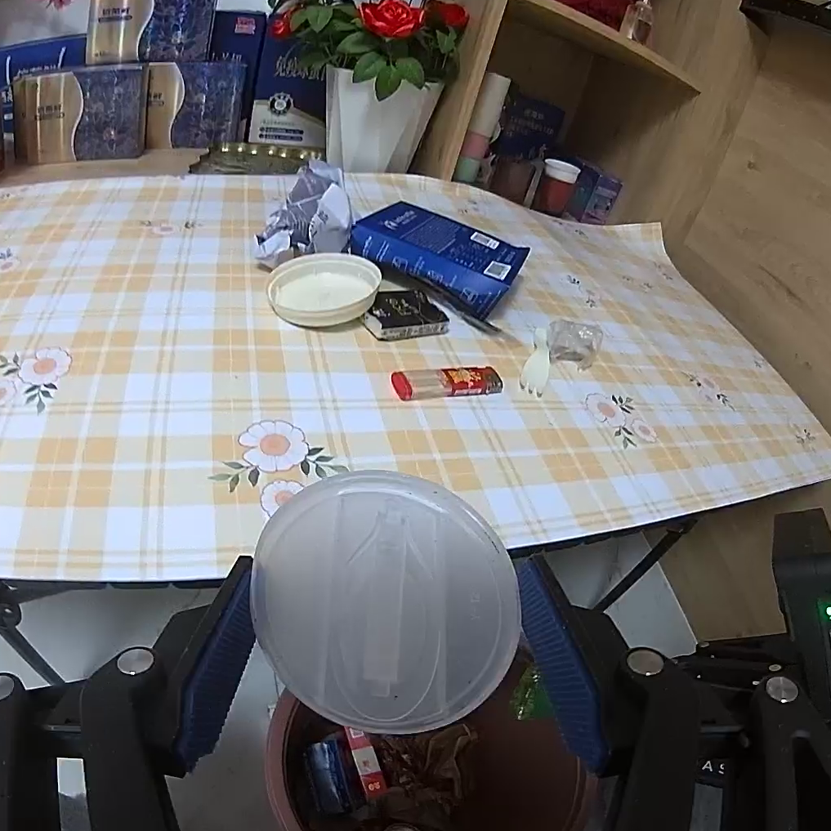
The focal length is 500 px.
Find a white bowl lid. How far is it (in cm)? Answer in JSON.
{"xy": [323, 288], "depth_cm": 40.6}
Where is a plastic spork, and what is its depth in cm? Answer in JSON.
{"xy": [533, 371], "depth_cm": 39.8}
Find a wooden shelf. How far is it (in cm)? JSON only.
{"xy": [603, 37], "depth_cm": 54.2}
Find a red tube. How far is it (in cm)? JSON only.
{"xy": [447, 382], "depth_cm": 34.8}
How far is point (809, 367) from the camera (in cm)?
60.5
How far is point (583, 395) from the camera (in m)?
0.400
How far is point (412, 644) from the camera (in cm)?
11.2
